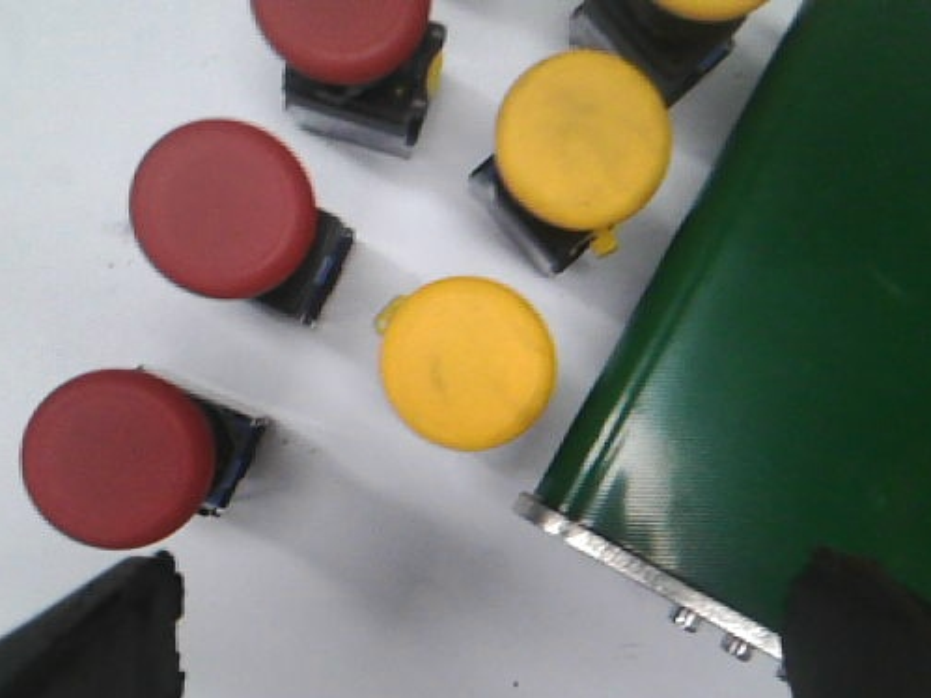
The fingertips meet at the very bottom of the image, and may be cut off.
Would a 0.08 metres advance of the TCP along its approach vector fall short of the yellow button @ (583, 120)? Yes
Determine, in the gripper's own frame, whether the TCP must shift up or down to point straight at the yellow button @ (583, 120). You'd move up.
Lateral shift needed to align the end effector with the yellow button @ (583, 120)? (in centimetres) 2.1 centimetres to the right, more or less.
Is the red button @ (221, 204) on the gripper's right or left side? Left for the red button @ (221, 204).
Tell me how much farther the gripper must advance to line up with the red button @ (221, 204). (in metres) Estimated 0.098 metres.
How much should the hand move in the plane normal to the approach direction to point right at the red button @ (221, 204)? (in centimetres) Shift 5.4 centimetres to the left and 4.5 centimetres up.
